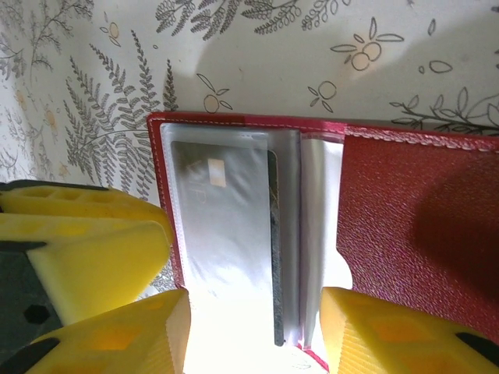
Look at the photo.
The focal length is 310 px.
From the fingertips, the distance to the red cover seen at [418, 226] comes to 5.2 centimetres.
